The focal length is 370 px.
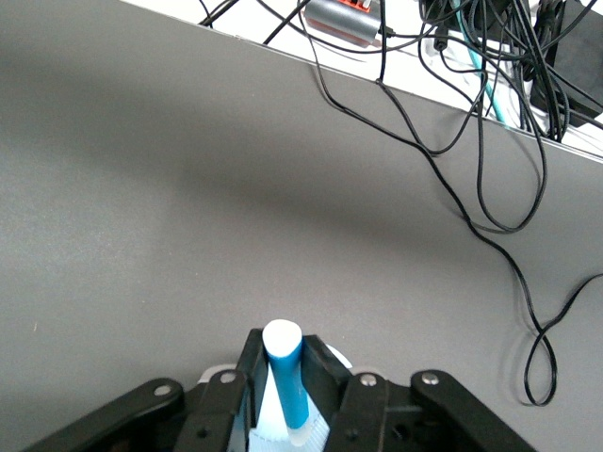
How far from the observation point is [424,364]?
1.144 feet

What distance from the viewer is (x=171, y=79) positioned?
383 millimetres

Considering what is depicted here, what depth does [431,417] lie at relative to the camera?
97mm

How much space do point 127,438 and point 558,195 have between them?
50.7 cm

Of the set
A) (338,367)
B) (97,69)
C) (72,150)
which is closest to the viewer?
(338,367)

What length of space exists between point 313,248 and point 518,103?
346 millimetres

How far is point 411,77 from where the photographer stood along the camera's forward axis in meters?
0.448

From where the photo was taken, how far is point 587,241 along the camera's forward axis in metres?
0.430

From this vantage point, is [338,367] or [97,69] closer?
[338,367]

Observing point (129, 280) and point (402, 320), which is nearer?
point (129, 280)

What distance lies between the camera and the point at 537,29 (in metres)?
0.508

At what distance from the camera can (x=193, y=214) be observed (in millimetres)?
346

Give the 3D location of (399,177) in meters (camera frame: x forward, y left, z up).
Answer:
(0.403, -0.105, 0.055)

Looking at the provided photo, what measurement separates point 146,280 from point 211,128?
164 mm

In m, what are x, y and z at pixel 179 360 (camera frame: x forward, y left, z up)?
(0.307, 0.106, -0.113)

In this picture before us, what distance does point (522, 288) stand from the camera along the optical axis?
39.5 centimetres

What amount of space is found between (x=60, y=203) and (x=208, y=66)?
20.6 cm
